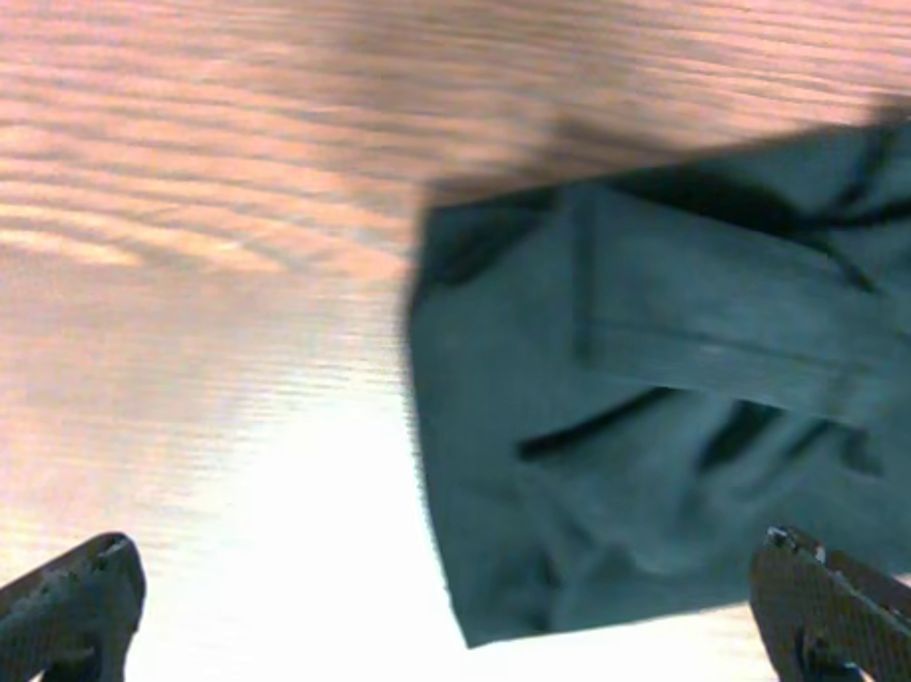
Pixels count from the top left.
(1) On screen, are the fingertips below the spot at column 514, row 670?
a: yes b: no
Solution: b: no
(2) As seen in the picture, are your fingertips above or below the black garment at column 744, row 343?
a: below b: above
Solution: a: below
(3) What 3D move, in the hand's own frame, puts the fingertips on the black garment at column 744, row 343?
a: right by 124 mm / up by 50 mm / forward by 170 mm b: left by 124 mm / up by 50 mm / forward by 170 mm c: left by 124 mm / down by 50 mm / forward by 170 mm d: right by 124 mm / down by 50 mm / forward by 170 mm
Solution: d: right by 124 mm / down by 50 mm / forward by 170 mm
